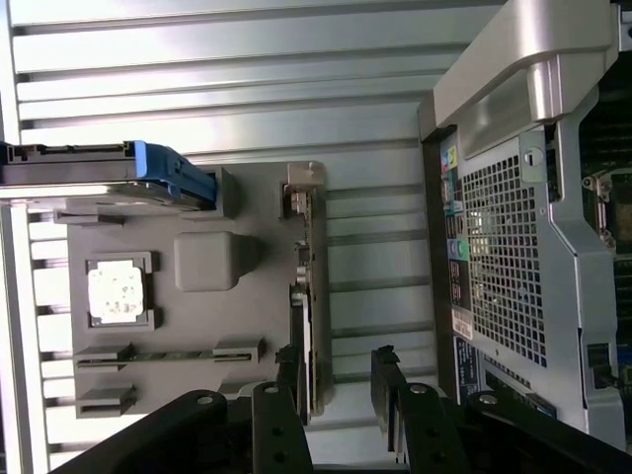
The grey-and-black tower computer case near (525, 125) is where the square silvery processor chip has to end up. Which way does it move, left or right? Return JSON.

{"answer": "right"}

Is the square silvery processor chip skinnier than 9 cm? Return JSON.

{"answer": true}

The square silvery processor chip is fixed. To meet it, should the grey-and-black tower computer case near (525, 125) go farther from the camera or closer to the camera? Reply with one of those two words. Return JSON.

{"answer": "farther"}

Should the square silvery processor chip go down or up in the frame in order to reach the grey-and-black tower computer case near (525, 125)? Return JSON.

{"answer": "up"}

